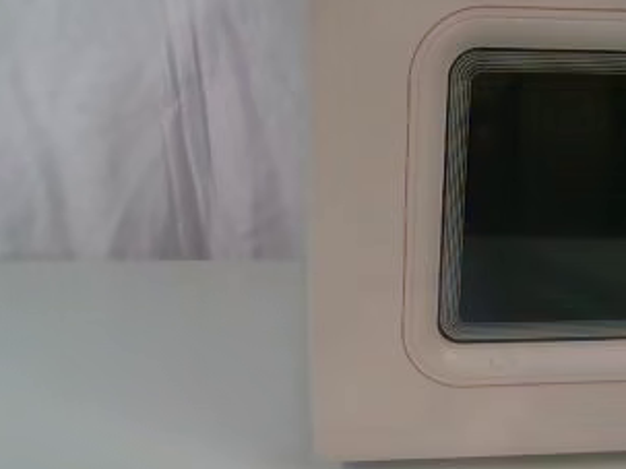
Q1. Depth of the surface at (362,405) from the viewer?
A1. It's about 35.5 cm away.

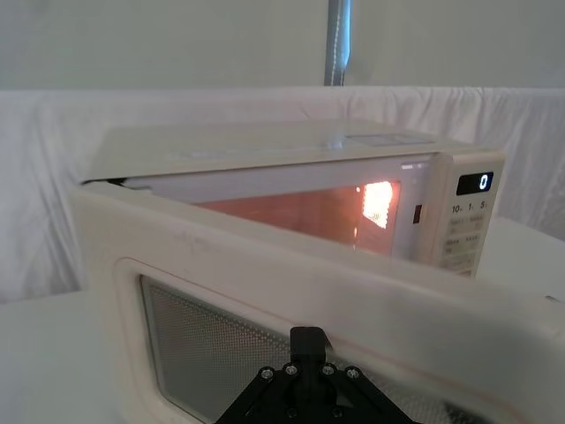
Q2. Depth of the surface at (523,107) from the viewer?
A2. It's about 86.1 cm away.

